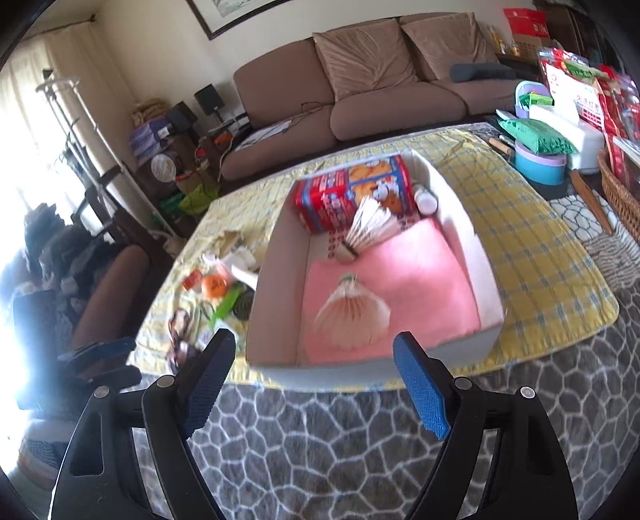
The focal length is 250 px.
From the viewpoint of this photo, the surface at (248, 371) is 10.1 inches away.
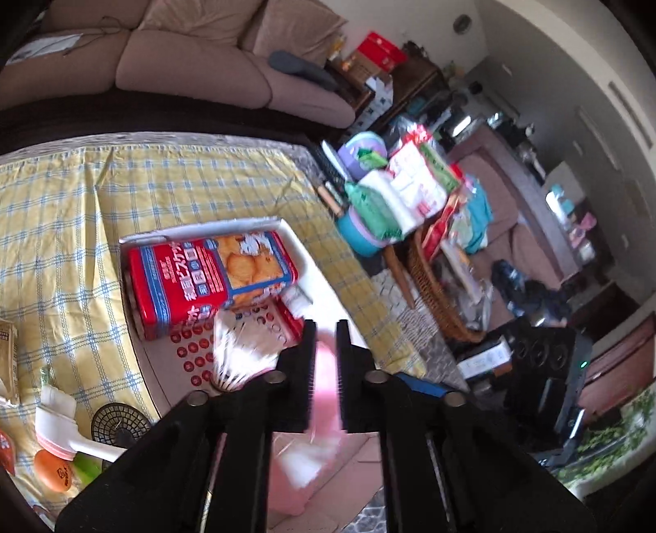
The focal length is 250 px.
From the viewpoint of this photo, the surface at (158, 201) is 10.7 inches away.
